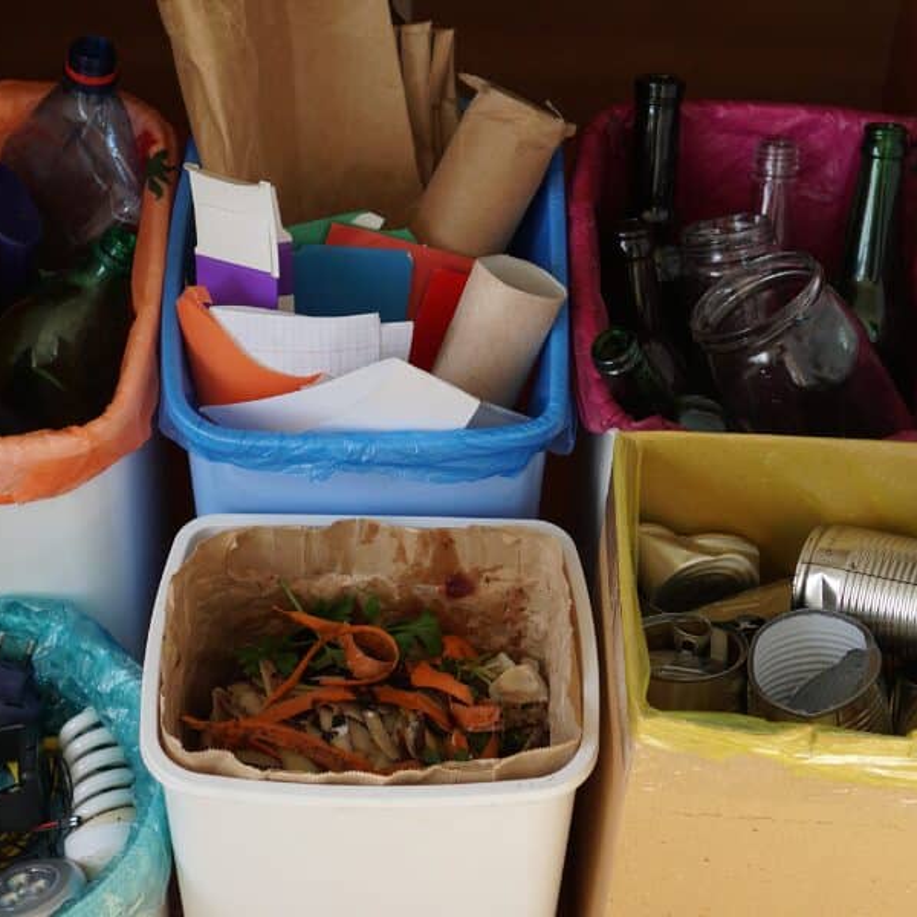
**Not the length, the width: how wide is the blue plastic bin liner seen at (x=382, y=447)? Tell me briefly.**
Roughly 24 centimetres.

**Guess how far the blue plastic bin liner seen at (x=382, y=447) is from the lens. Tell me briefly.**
Estimated at 119 centimetres.

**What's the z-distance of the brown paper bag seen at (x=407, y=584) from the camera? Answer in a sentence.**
The brown paper bag seen at (x=407, y=584) sits about 124 centimetres away.

